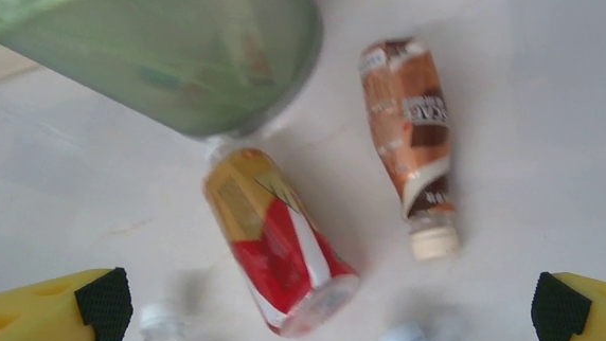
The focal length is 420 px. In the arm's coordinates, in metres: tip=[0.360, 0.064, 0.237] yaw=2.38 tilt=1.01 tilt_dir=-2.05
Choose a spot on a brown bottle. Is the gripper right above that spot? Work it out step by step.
Brown bottle: pixel (412, 133)
Going straight down, the gripper lands at: (462, 336)
Error right in the image ≈ -0.010 m
Error up in the image ≈ 0.127 m
Image right, in the arm's axes = (cos(yaw), sin(yaw)) = (cos(2.38), sin(2.38)) = (-0.724, 0.690)
Image up, in the arm's axes = (-sin(yaw), cos(yaw)) = (-0.690, -0.724)
Move = error right × image right + error up × image up = -0.010 × (-0.724, 0.690) + 0.127 × (-0.690, -0.724) = (-0.080, -0.099) m
Goal = tip + move = (0.360, 0.064) + (-0.080, -0.099) = (0.280, -0.035) m
Distance to move = √((-0.080)² + (-0.099)²) = 0.127 m
Lined up (within 0.02 m)? 0.127 ≥ 0.02, so no
